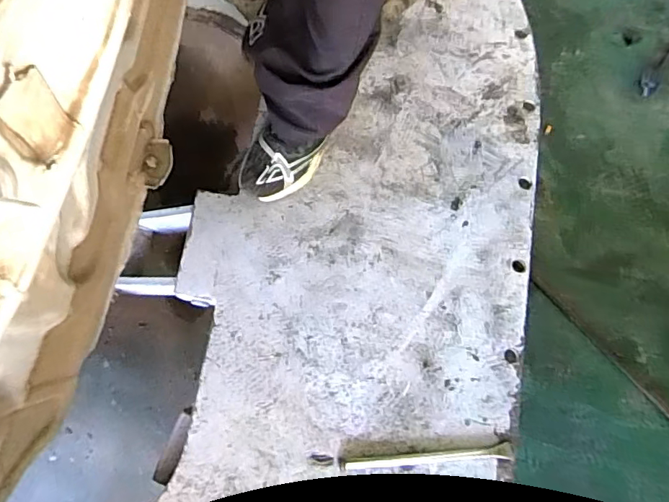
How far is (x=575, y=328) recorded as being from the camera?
1.338 m

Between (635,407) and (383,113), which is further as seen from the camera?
(635,407)

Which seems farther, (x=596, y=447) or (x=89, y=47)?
(x=596, y=447)

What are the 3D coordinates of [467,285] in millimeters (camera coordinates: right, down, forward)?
(214, 56, 817)

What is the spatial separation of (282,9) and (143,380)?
97.3cm

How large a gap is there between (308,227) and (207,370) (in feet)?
0.925

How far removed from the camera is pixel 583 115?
1.493 m

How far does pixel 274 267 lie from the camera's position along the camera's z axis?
2.650ft

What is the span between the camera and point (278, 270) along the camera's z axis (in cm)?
80.7

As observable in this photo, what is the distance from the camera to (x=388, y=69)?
0.902m

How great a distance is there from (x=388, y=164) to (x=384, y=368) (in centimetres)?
34.4

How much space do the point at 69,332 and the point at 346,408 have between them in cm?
45.5

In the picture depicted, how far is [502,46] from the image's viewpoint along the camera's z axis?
3.026 feet

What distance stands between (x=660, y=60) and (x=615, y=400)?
3.272ft

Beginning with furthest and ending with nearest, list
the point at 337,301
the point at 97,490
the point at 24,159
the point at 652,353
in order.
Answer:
the point at 652,353 > the point at 97,490 > the point at 337,301 > the point at 24,159

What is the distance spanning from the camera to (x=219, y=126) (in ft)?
4.582

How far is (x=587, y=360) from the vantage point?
52.27 inches

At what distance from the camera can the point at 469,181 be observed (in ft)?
2.819

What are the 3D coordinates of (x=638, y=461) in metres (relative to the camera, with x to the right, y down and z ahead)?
(0.735, 0.512, 1.252)

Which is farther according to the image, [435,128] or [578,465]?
[578,465]

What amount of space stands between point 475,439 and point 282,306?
0.356 meters

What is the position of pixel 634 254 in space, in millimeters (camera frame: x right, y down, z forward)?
(809, 9, 1398)

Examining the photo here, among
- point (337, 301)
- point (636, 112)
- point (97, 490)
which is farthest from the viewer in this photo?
point (636, 112)
